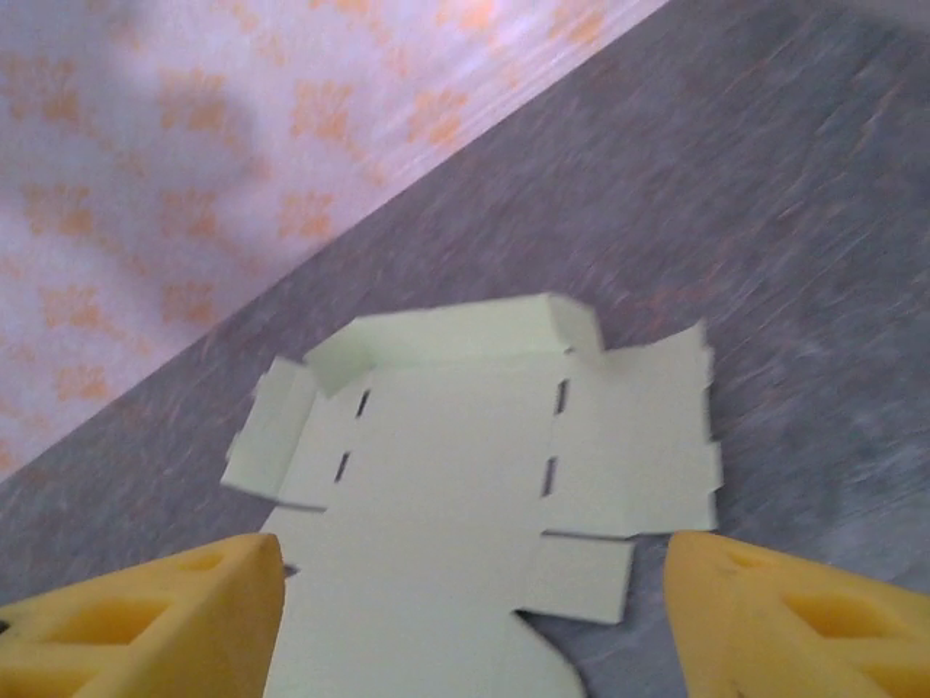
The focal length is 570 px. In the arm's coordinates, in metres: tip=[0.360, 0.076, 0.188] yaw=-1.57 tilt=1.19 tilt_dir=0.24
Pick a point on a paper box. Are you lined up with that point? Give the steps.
Paper box: pixel (465, 466)
Going straight down, the gripper lands at: (707, 686)
Offset right in the image ≈ -0.103 m
Offset up in the image ≈ 0.114 m
Image right, in the arm's axes = (cos(yaw), sin(yaw)) = (cos(-1.57), sin(-1.57)) = (0.001, -1.000)
Image up, in the arm's axes = (-sin(yaw), cos(yaw)) = (1.000, 0.001)
Move = offset right × image right + offset up × image up = -0.103 × (0.001, -1.000) + 0.114 × (1.000, 0.001) = (0.114, 0.103) m
Goal = tip + move = (0.360, 0.076) + (0.114, 0.103) = (0.474, 0.179) m
Length of the move = √(0.114² + 0.103²) = 0.154 m
Lined up (within 0.02 m)? 0.154 ≥ 0.02, so no
